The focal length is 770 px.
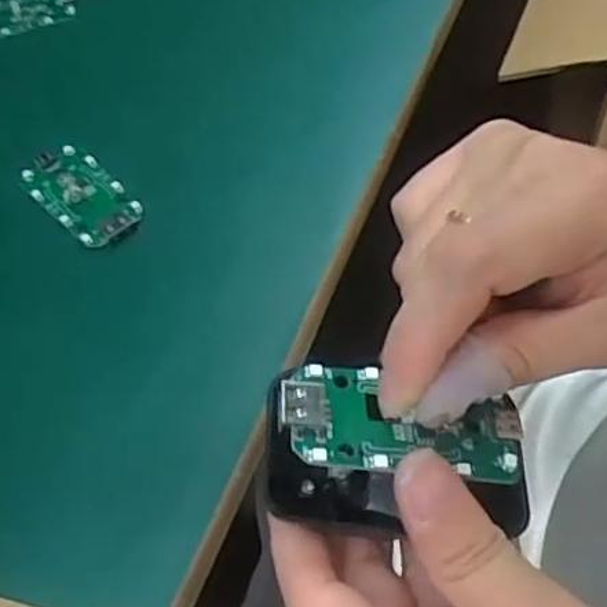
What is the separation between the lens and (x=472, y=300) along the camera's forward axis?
0.18 m

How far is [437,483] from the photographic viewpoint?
0.584 feet

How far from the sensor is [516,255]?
17.5 cm

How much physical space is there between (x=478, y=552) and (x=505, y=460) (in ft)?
0.10

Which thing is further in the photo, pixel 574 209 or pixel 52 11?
pixel 52 11

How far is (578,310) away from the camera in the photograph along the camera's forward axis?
197mm

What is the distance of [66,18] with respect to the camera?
0.41 metres

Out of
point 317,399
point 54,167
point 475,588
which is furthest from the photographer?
point 54,167

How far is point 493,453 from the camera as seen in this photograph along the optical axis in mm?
200

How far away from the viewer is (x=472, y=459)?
198mm

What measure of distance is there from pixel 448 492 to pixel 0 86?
1.064 ft

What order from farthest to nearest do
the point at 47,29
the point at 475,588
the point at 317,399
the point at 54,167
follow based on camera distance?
the point at 47,29 > the point at 54,167 > the point at 317,399 > the point at 475,588

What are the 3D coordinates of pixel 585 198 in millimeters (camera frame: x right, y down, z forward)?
(67, -25, 179)

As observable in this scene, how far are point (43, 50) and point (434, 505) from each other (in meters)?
0.34

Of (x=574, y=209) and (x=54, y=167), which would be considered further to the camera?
(x=54, y=167)

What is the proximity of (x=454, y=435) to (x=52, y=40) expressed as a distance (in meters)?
0.32

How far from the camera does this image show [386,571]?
208 mm

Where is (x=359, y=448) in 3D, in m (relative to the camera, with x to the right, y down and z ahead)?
(0.014, 0.036, 0.193)

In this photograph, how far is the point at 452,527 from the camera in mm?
177

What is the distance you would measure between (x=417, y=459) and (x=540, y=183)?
2.89 inches

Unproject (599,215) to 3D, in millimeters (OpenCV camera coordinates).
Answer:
(70, -21, 179)
